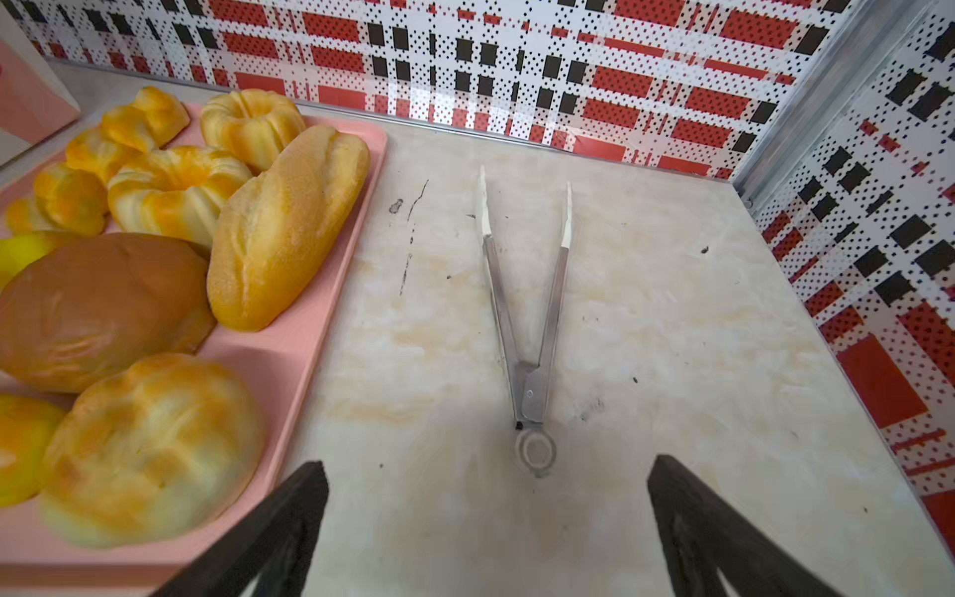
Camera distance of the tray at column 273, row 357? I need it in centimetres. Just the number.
21.0
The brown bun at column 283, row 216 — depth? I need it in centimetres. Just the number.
21.7
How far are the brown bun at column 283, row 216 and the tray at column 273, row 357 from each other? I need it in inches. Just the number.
3.3
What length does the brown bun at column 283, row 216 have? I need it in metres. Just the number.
0.173
